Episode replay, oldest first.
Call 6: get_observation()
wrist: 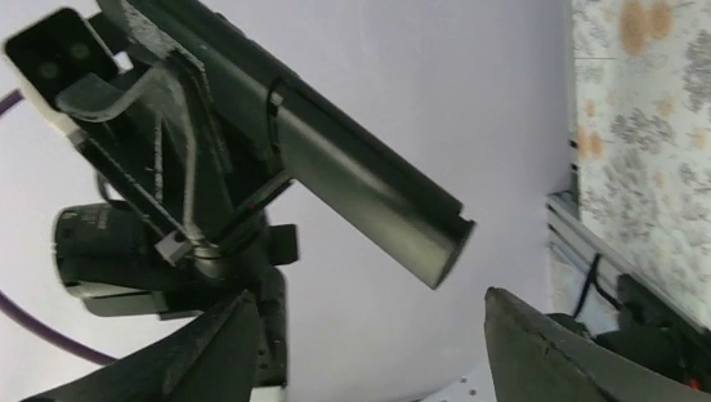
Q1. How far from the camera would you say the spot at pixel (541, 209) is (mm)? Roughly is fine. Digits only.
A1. 761

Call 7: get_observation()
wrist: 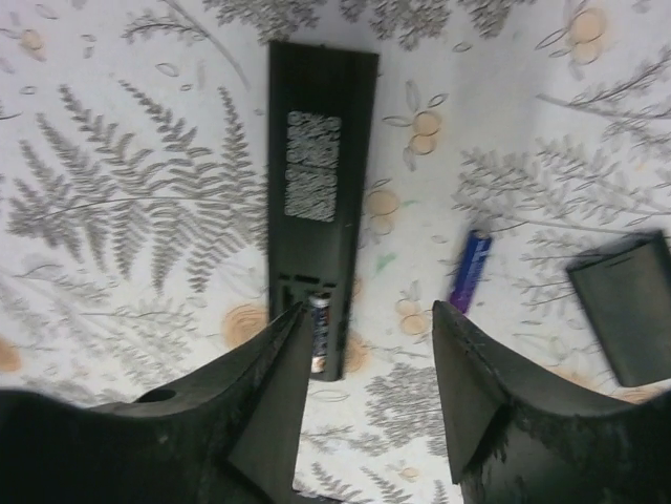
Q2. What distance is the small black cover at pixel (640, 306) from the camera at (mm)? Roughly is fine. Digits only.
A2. 171

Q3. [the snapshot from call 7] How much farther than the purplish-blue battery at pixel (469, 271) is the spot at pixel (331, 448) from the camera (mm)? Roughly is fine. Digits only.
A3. 74

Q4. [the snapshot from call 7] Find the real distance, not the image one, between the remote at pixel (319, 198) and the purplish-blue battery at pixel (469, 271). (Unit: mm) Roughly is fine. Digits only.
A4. 69

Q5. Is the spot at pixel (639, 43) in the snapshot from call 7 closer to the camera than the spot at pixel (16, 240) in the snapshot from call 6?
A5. Yes

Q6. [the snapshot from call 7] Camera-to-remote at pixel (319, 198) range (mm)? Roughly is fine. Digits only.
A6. 177

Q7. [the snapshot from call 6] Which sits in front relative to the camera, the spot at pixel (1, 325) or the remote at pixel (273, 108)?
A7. remote at pixel (273, 108)

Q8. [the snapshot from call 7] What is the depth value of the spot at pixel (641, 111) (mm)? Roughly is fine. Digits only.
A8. 149

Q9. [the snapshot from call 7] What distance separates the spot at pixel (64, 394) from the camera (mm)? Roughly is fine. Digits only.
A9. 292

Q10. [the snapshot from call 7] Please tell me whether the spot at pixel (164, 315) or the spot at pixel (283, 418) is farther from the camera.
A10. spot at pixel (164, 315)

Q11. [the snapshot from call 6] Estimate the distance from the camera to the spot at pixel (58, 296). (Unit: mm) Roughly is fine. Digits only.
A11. 761

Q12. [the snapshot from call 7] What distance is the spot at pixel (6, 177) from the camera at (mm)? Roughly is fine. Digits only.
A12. 228

